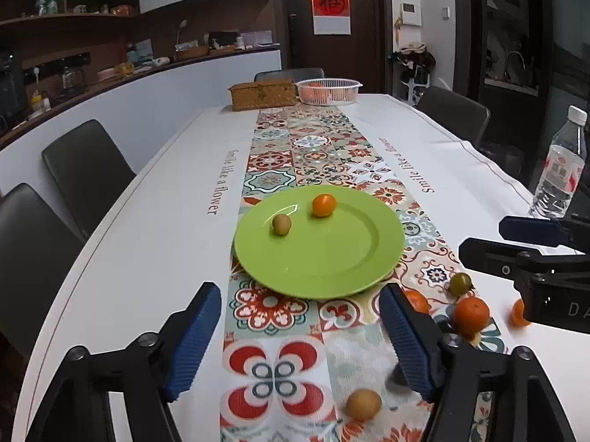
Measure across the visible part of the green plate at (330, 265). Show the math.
Actual span ≈ 21.4 cm
Opposite edges: (233, 242), (404, 242)
Apparent span = 404 - 233 = 171 px
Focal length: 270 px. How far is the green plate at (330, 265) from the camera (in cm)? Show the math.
Depth = focal length * actual span / apparent span = 270 * 21.4 / 171 = 33.8 cm
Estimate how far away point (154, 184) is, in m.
0.54
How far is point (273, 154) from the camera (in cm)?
60.5
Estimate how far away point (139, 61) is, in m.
1.70
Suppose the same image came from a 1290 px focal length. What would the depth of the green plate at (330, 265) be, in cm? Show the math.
Depth = focal length * actual span / apparent span = 1290 * 21.4 / 171 = 161.4 cm
